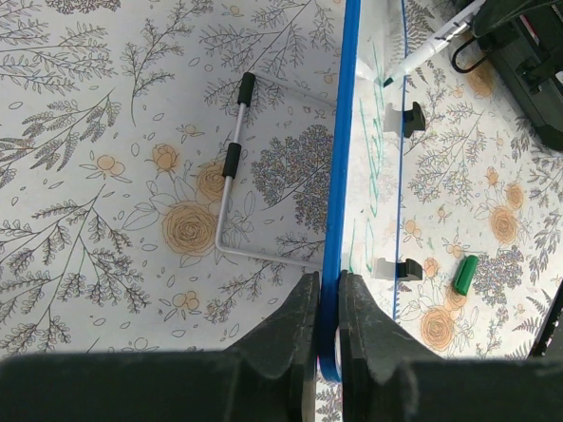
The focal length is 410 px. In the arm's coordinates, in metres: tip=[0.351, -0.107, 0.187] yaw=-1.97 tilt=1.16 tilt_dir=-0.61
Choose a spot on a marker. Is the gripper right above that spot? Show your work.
Marker: at (457, 26)
Spot straight below the gripper: (233, 306)
Error right in the image ≈ 0.084 m
Error up in the image ≈ 0.154 m
Image right, in the arm's axes = (cos(yaw), sin(yaw)) = (cos(-1.97), sin(-1.97)) = (-0.389, -0.921)
Image up, in the arm's axes = (-sin(yaw), cos(yaw)) = (0.921, -0.389)
Move = error right × image right + error up × image up = 0.084 × (-0.389, -0.921) + 0.154 × (0.921, -0.389) = (0.109, -0.137) m
Goal = tip + move = (0.351, -0.107) + (0.109, -0.137) = (0.460, -0.244) m
Distance to move = √(0.109² + (-0.137)²) = 0.175 m
Lined up (within 0.02 m)? 0.175 ≥ 0.02, so no
